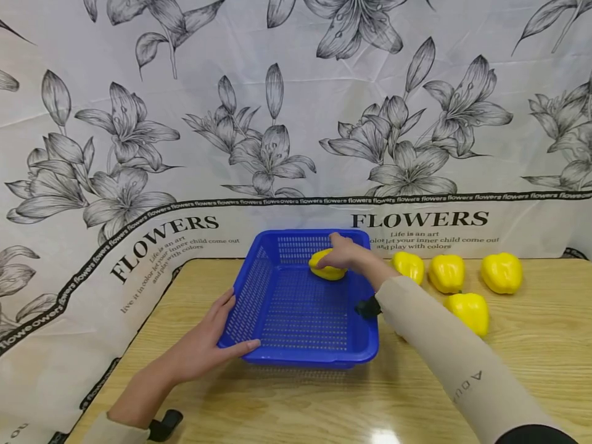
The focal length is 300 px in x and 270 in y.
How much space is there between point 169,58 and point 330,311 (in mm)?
598

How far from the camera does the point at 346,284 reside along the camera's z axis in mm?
663

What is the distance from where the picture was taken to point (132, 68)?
529 millimetres

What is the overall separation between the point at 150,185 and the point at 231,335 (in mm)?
391

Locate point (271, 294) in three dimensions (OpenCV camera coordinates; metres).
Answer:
(-0.055, 0.183, 0.682)

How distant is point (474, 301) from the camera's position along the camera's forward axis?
0.523 m

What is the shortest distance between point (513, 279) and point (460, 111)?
38.3cm

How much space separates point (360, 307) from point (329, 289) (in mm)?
198

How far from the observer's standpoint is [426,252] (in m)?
0.711

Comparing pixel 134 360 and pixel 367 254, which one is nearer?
pixel 367 254

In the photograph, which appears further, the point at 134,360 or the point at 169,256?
the point at 169,256

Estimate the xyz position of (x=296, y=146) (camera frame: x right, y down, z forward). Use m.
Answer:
(0.000, -0.168, 0.595)

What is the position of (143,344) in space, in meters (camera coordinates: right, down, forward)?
(-0.305, 0.272, 0.616)

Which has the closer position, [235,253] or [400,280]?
[400,280]

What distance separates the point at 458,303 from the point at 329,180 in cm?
36.2

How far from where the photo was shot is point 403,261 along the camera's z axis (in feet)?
2.069

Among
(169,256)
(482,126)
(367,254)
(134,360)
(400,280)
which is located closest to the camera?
(400,280)

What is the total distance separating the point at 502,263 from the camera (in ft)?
1.946

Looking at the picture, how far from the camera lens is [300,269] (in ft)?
2.397

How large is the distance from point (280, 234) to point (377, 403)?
42.3 cm

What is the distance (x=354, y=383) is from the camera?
0.496m

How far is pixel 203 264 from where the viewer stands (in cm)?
81.1

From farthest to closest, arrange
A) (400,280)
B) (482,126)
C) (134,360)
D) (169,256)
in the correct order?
(169,256) > (134,360) > (482,126) > (400,280)
